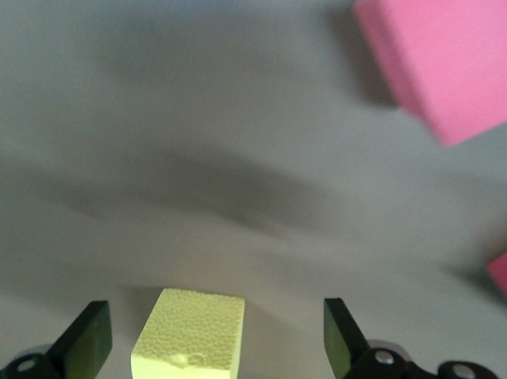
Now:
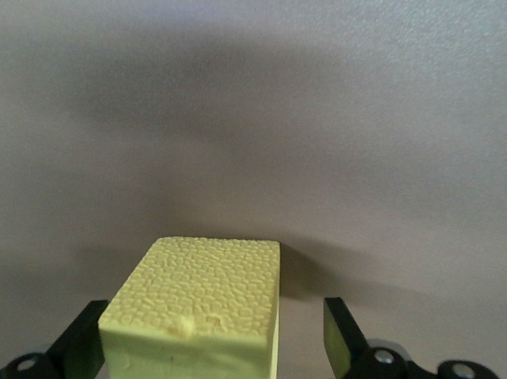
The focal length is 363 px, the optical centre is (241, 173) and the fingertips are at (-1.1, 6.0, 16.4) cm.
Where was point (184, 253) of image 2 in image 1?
[181, 304]
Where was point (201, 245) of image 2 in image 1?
[192, 298]
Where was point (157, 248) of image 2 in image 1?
[163, 299]
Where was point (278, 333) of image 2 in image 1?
[238, 363]
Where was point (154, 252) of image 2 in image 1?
[161, 302]
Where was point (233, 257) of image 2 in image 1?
[213, 310]
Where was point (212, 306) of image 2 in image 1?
[198, 348]
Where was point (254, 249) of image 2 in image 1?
[227, 304]
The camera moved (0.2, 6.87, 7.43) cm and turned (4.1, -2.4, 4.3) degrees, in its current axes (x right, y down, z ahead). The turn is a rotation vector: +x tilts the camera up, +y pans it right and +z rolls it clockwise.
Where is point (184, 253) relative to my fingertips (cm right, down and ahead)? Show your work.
Match in image 1: (181, 304)
Lens distortion: small
Corrected for the turn = (181, 304) rotated by (-4.1, 2.4, -4.3) degrees = (206, 337)
Shift in y = 337 - 253 = 84 px
Pixels from centre = 337 - 173 = 164 px
Depth = (focal length * move down - pixels from centre * move ahead) / shift = (363 * 6.87 - 164 * 7.43) / 84 = (2493.81 - 1218.52) / 84 = 1275.29 / 84 = 15.2 cm
Right of the camera = (x - centre x) * depth / focal length = (184 - 241) * 15.2 / 363 = -2.4 cm
Down from the camera = (y - centre y) * depth / focal length = (253 - 173) * 15.2 / 363 = 3.3 cm
From the fingertips = (right, down, depth) - fingertips = (-2.4, 3.3, 15.2) - (-1.1, 6.0, 16.4) = (-1.3, -2.7, -1.2) cm
Between the fingers? no
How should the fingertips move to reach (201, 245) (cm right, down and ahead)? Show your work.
Match in image 1: (192, 298)
Lens distortion: small
Corrected for the turn = (192, 298) rotated by (-4.1, 2.4, -4.3) degrees = (217, 330)
Shift in y = 330 - 245 = 85 px
Pixels from centre = 330 - 173 = 157 px
Depth = (focal length * move down - pixels from centre * move ahead) / shift = (363 * 6.87 - 157 * 7.43) / 85 = (2493.81 - 1166.51) / 85 = 1327.3 / 85 = 15.6 cm
Right of the camera = (x - centre x) * depth / focal length = (201 - 241) * 15.6 / 363 = -1.7 cm
Down from the camera = (y - centre y) * depth / focal length = (245 - 173) * 15.6 / 363 = 3.1 cm
From the fingertips = (right, down, depth) - fingertips = (-1.7, 3.1, 15.6) - (-1.1, 6.0, 16.4) = (-0.6, -2.9, -0.8) cm
Between the fingers? no
